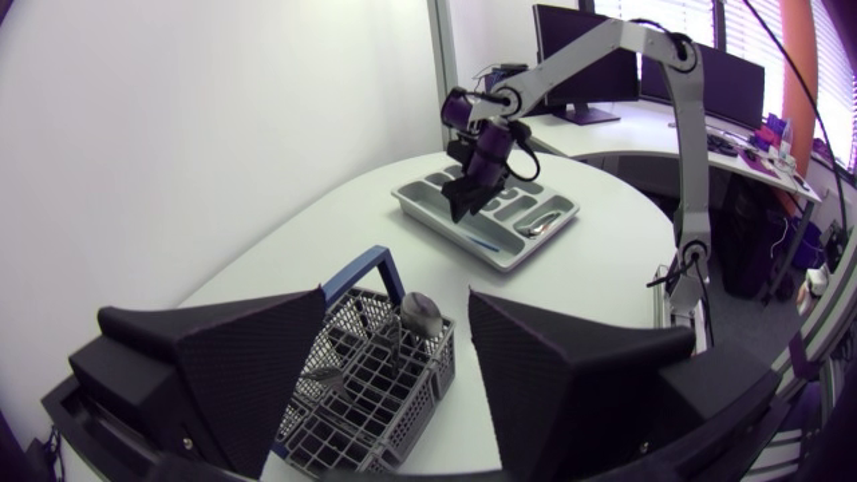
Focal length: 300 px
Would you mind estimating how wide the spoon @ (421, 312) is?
approximately 4.1 centimetres

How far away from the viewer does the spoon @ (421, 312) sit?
approximately 24.4 centimetres

